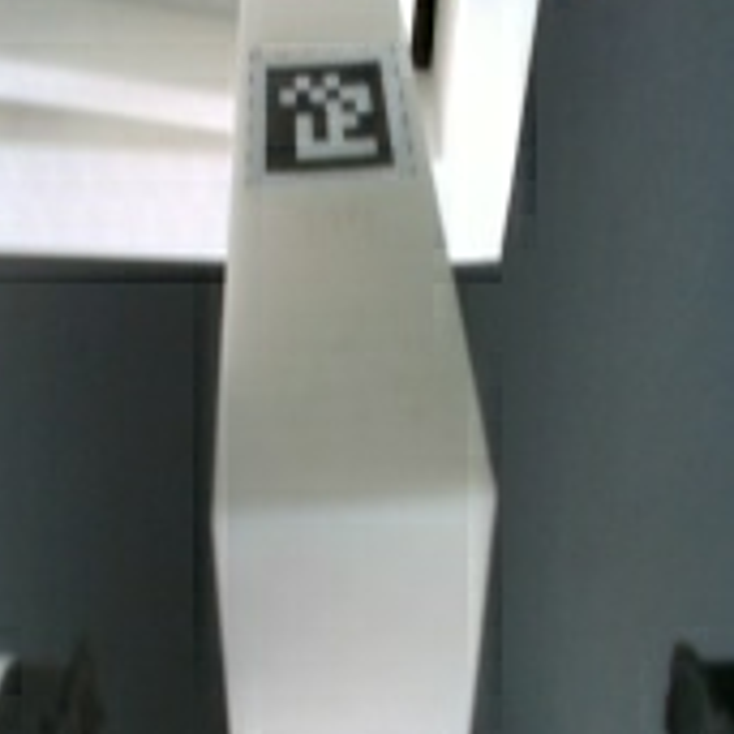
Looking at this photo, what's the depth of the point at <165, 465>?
Approximately 27.3 cm
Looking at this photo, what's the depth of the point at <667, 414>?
Approximately 27.6 cm
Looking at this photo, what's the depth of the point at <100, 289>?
Approximately 23.9 cm
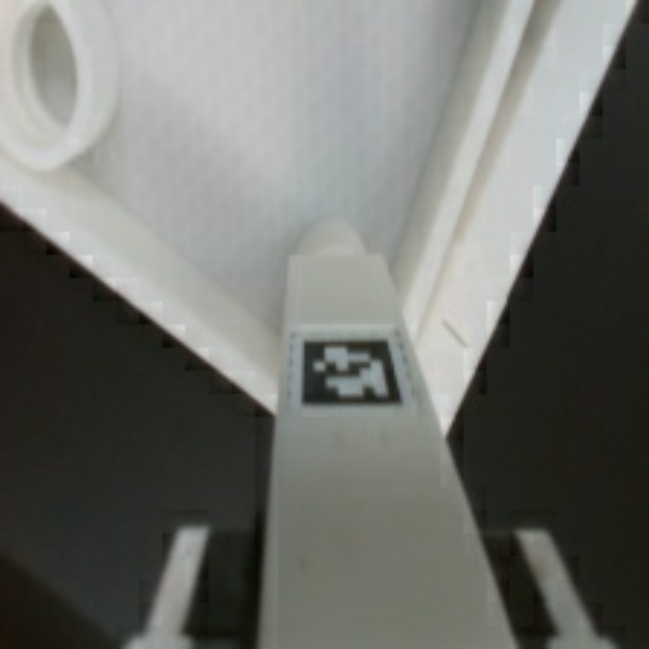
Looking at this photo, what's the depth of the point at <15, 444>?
Approximately 18.7 cm
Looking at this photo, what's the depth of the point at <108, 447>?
Approximately 19.0 cm
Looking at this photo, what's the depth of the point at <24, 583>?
Approximately 19.9 cm
